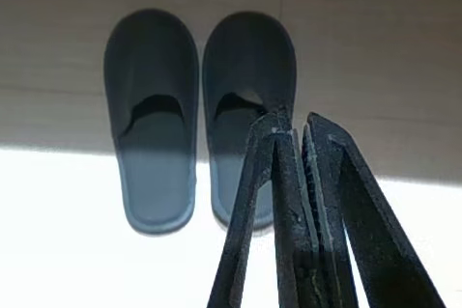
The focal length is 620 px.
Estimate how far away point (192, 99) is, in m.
0.712
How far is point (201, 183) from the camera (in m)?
0.698
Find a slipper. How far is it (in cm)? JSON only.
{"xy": [151, 70], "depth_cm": 68.1}
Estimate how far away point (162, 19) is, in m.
0.742
